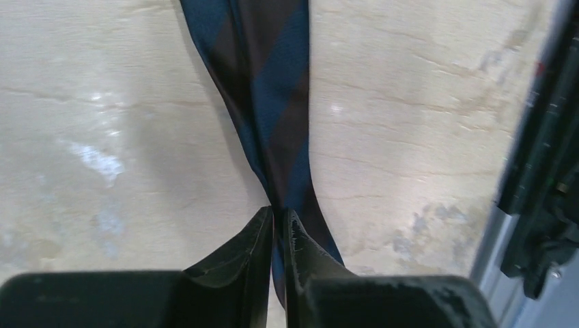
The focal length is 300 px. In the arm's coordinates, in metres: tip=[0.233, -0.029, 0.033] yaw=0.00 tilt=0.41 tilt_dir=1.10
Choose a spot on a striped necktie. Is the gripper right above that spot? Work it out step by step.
Striped necktie: at (250, 34)
Spot straight below the gripper: (273, 194)
Gap right in the image ≈ -0.008 m
Gap up in the image ≈ 0.081 m
Image right, in the arm's axes = (cos(yaw), sin(yaw)) = (cos(0.00), sin(0.00)) = (1.000, 0.000)
Image up, in the arm's axes = (-sin(yaw), cos(yaw)) = (0.000, 1.000)
Move = gap right * image right + gap up * image up = -0.008 * (1.000, 0.000) + 0.081 * (0.000, 1.000) = (-0.008, 0.081) m
New position = tip + move = (0.233, -0.029) + (-0.008, 0.081) = (0.225, 0.052) m
Distance to move = sqrt((-0.008)^2 + 0.081^2) = 0.081 m
Lined up (within 0.02 m)? 0.081 >= 0.02, so no
